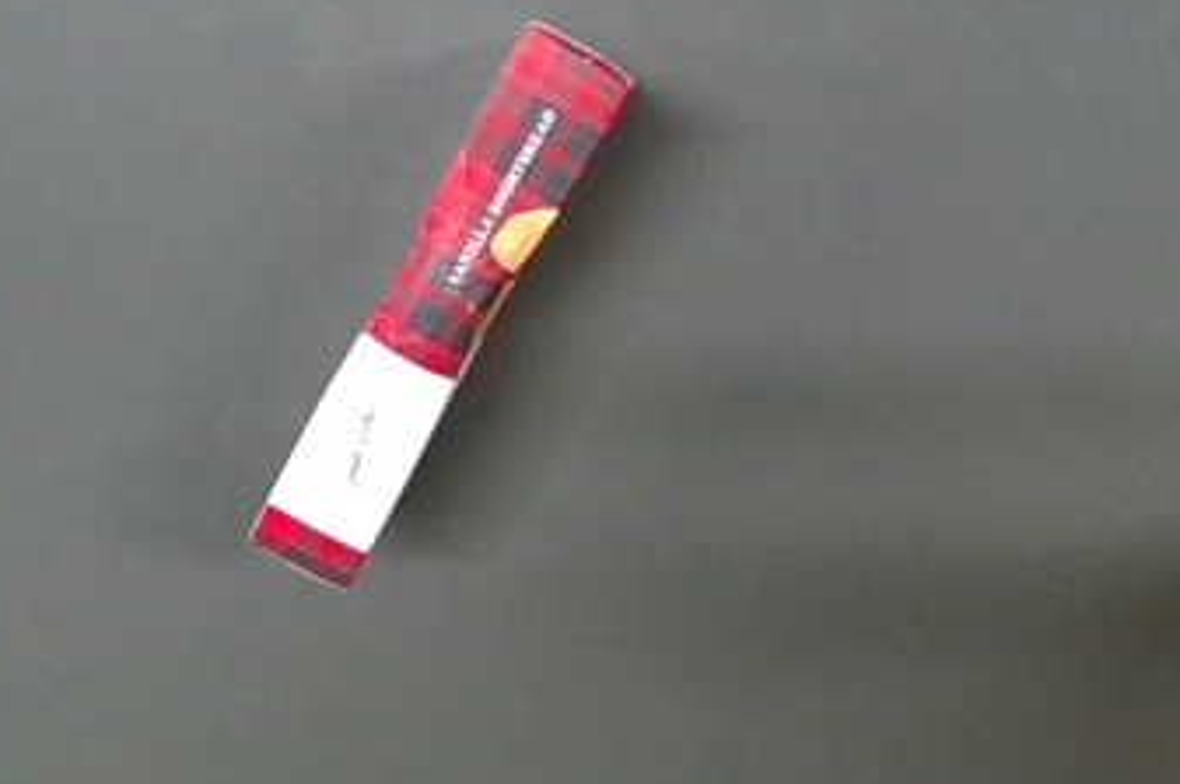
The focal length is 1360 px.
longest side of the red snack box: 0.22 metres
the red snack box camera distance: 0.47 metres
